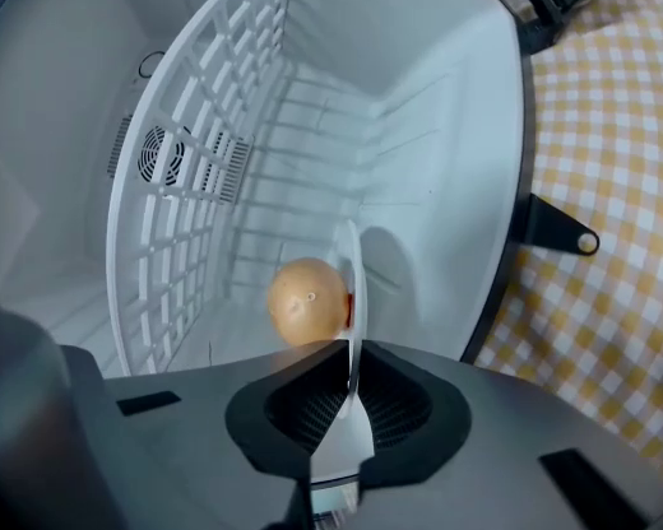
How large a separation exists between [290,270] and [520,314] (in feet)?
0.526

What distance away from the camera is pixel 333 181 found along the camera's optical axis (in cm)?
24.6

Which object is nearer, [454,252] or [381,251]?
[454,252]

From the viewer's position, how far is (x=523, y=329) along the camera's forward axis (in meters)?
0.087

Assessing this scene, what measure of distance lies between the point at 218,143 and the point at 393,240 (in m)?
0.180

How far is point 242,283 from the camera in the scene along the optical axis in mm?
258

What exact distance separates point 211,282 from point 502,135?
32.9 cm

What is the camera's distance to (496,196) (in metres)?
0.077

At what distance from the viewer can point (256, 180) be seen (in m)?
0.227

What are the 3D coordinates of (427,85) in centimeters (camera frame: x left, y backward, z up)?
(-9.1, -13.1, 17.7)

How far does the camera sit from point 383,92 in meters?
0.201

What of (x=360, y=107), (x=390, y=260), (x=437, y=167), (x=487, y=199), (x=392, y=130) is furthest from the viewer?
(x=360, y=107)

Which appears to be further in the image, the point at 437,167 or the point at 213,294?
the point at 213,294

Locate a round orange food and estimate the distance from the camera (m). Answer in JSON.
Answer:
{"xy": [307, 300], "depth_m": 0.128}

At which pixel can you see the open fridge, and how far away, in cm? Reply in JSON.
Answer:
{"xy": [441, 107], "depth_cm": 11.5}

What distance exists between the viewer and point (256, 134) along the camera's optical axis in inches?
8.26

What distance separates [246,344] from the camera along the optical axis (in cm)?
20.0

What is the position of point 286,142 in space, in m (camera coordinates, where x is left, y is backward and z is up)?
(0.061, -0.220, 0.156)

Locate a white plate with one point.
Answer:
(353, 286)

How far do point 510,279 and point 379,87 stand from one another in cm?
27.6
